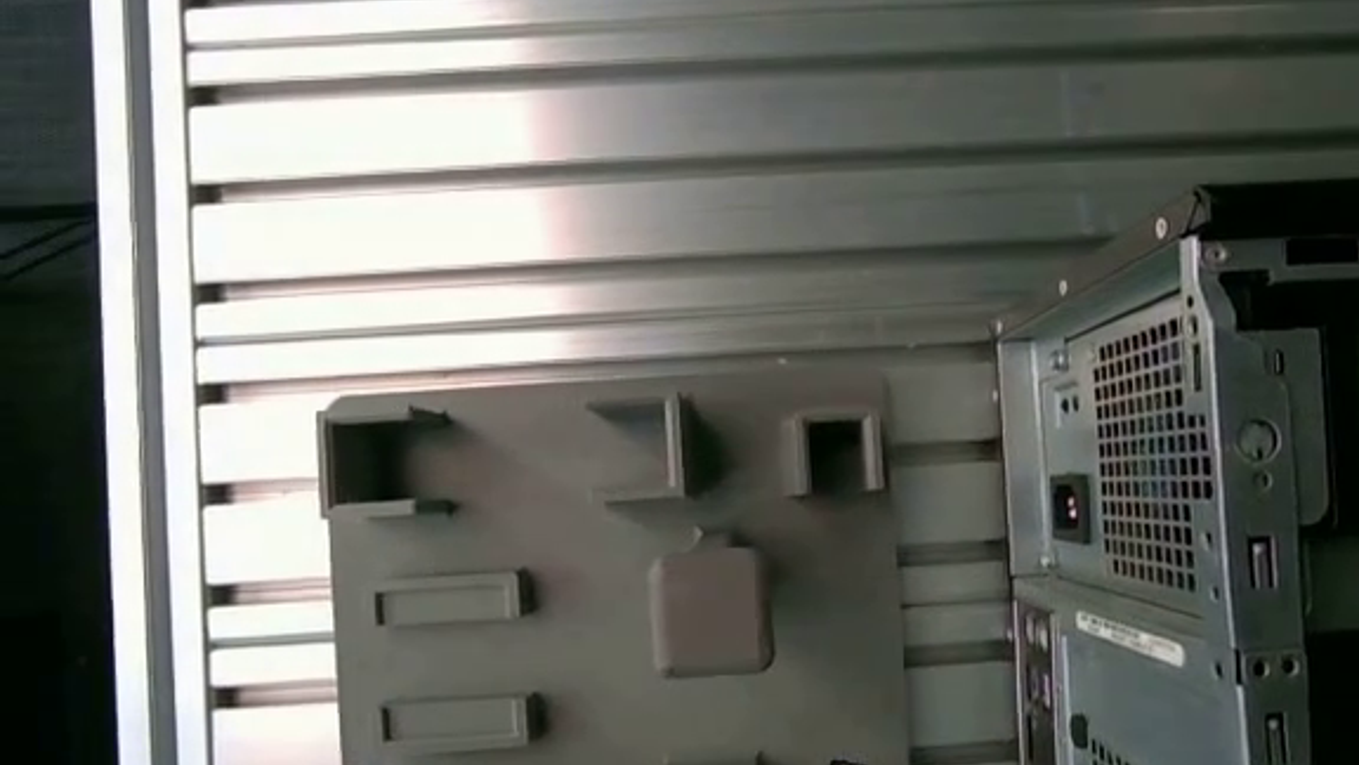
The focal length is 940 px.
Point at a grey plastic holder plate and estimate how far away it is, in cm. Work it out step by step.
Location: (506, 520)
Endpoints: (339, 667), (899, 628)
Span in pixels = √((899 - 339)² + (667 - 628)²) = 561 px
True span ≈ 21.7 cm
Depth = focal length · true span / span in pixels = 940 · 21.7 / 561 = 36.4 cm
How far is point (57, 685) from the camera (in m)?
1.16
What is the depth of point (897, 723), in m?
0.36
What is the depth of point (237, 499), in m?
0.37
